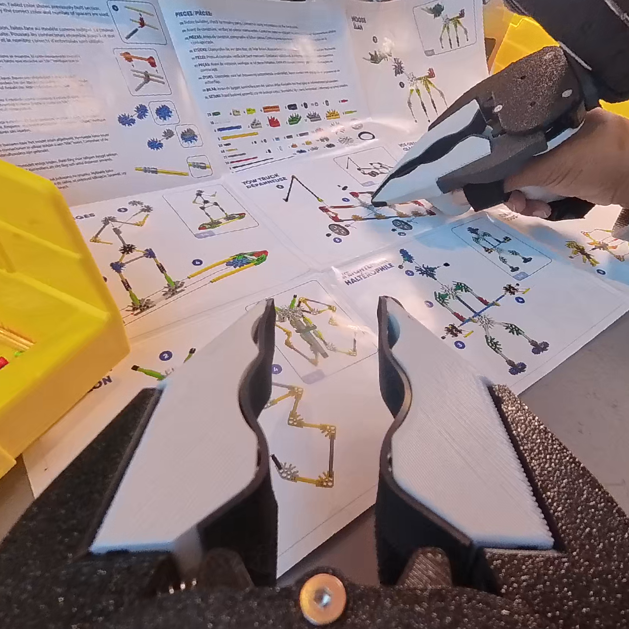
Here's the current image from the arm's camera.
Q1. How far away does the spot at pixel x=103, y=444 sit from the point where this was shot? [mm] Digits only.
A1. 80

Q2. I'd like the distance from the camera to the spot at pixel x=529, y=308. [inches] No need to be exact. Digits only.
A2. 11

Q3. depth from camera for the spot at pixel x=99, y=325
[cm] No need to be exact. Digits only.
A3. 17

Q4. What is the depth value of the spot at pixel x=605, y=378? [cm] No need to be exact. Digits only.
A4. 24

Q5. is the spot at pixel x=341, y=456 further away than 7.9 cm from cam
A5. Yes.

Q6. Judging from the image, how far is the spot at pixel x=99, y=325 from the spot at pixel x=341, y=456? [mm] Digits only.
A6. 122

